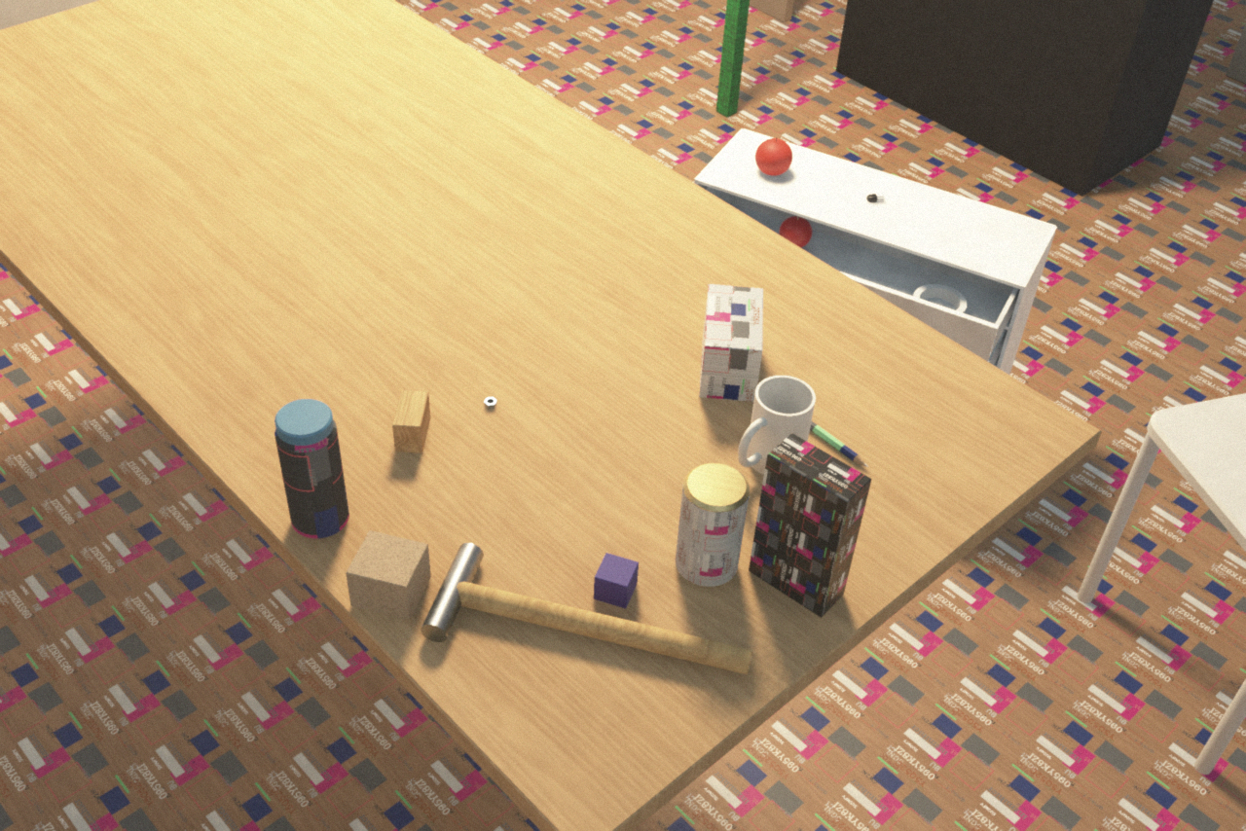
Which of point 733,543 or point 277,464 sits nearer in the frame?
point 733,543

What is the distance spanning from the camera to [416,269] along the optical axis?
174.7cm

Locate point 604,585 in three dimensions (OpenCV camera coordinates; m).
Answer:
(-0.019, 0.170, 1.335)

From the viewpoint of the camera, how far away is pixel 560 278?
1.745m

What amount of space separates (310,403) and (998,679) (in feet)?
4.955

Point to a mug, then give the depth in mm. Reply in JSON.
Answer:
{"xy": [775, 423], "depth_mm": 1441}

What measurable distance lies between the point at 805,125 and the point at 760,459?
2.442m

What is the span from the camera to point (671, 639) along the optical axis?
4.239 feet

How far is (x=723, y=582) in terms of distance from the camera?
1370 millimetres

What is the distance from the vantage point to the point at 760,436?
146.5 centimetres

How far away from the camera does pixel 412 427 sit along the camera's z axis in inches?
57.91

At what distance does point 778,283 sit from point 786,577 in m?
0.528

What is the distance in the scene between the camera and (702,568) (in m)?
1.351

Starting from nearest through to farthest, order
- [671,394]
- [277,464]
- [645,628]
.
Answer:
[645,628] < [277,464] < [671,394]

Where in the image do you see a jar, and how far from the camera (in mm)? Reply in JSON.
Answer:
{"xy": [311, 468], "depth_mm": 1322}

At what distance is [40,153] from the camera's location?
191.0 centimetres

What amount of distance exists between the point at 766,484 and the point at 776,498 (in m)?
0.017

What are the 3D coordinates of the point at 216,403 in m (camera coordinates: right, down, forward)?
(-0.472, -0.014, 1.544)
